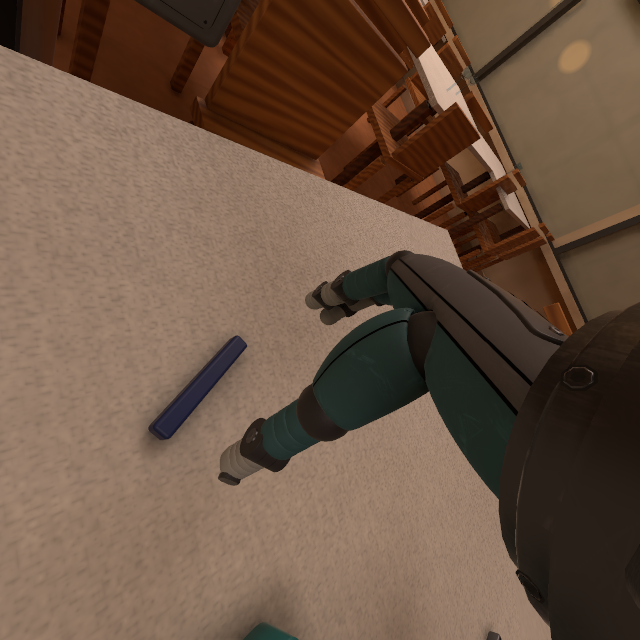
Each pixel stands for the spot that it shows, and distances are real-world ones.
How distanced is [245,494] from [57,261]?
20.2cm

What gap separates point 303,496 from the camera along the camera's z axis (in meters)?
0.260

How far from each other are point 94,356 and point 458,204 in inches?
112.98

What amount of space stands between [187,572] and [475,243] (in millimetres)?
4516

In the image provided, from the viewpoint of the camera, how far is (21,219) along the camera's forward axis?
0.608 ft

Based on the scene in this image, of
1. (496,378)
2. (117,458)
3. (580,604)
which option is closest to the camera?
(580,604)

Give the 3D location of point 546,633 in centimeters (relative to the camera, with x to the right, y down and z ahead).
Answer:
(36.4, 50.3, 48.9)

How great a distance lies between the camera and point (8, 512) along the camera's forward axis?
14.5cm

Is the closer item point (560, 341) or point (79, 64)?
point (560, 341)

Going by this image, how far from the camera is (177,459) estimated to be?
20.2cm

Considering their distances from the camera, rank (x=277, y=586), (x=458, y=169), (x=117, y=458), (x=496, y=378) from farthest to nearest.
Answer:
(x=458, y=169), (x=277, y=586), (x=117, y=458), (x=496, y=378)

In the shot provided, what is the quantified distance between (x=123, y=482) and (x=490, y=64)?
5201 mm

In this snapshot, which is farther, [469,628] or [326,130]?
[326,130]

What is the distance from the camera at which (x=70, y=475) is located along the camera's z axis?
16.4 cm

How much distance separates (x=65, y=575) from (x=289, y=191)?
387mm

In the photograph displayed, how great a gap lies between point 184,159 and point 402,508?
0.430 meters

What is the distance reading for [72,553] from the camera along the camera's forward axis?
0.155m

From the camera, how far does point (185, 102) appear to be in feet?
4.541

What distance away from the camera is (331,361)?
0.286 ft

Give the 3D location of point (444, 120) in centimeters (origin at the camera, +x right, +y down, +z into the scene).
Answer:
(60.7, -97.2, 148.5)

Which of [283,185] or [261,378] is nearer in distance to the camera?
[261,378]

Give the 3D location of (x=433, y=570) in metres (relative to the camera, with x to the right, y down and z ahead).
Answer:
(0.129, 0.285, 0.346)

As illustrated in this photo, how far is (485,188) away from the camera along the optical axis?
242.7 centimetres
